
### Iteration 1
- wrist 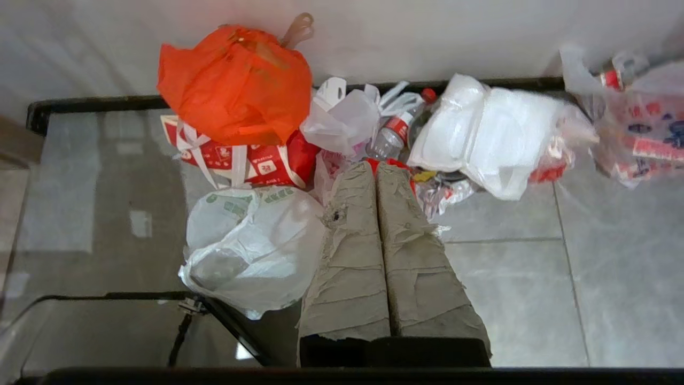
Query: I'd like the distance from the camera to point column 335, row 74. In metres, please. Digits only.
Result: 0.762
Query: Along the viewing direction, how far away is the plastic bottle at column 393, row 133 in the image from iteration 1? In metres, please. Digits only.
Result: 0.748
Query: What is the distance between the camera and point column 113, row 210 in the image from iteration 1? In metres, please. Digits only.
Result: 0.782

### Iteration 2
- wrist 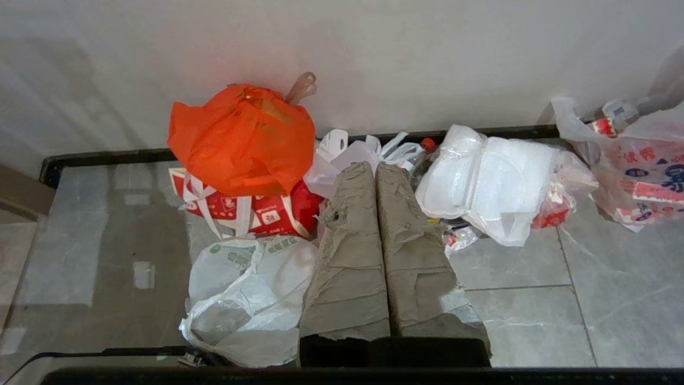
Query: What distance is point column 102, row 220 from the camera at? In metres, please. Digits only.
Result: 0.820
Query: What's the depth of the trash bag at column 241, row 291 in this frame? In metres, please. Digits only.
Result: 0.551
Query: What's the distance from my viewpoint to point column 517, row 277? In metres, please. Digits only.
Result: 0.731
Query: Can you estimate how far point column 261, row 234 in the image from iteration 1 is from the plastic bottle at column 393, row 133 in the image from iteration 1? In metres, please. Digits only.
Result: 0.359
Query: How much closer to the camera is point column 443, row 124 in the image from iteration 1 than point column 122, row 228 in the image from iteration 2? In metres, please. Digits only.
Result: 0.117
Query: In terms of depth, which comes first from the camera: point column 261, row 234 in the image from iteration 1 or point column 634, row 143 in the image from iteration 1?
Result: point column 261, row 234 in the image from iteration 1
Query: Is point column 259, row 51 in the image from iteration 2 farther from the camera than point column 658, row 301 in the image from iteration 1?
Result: No
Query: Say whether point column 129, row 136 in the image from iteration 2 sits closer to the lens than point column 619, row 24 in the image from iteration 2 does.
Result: No
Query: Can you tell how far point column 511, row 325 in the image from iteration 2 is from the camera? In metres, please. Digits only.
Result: 0.694
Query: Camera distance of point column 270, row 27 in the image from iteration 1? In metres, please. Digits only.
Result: 0.613
